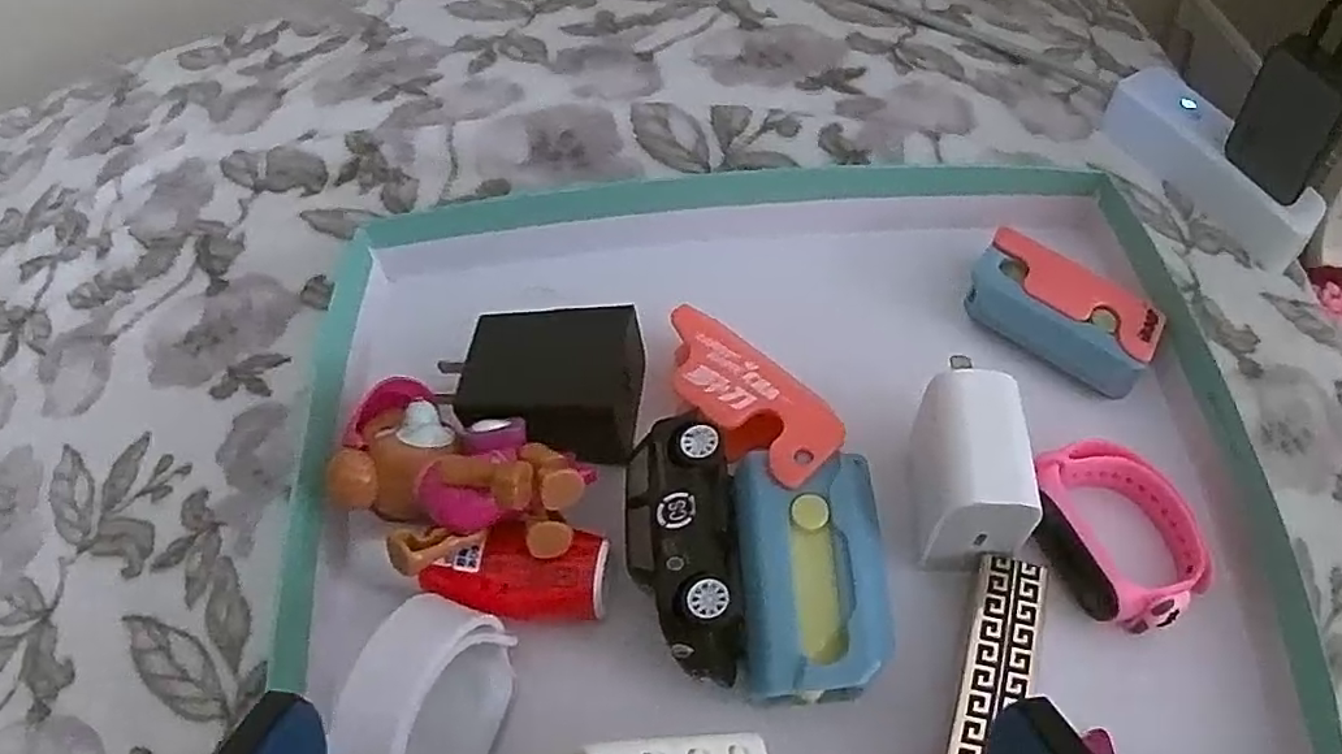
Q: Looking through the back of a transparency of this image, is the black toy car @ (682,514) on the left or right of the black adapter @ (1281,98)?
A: right
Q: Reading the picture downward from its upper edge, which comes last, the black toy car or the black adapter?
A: the black toy car
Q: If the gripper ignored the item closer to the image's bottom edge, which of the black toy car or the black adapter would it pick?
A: the black adapter
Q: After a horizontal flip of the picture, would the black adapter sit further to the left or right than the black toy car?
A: left
